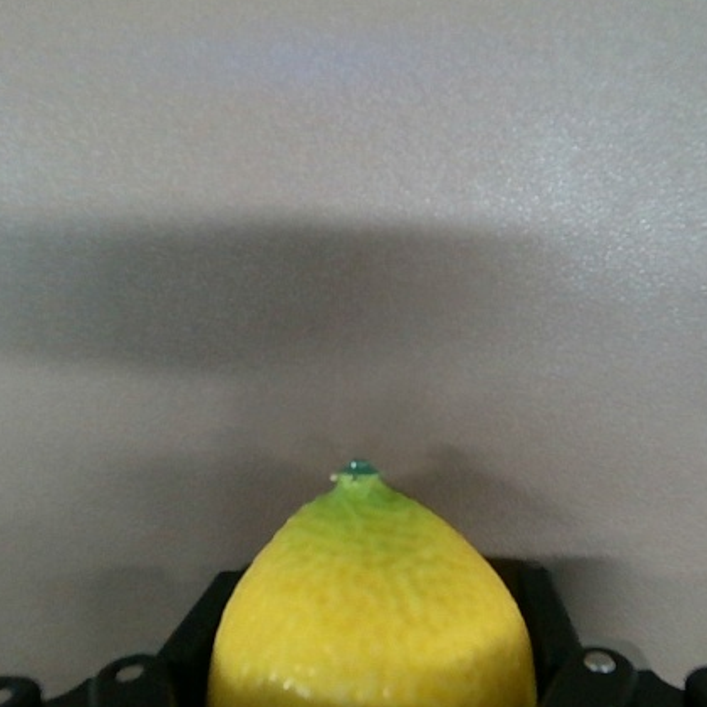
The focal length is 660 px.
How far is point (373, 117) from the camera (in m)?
0.135
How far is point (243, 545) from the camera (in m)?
0.151
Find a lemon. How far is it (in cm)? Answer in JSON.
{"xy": [373, 640], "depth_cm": 10.3}
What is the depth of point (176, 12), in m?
0.133
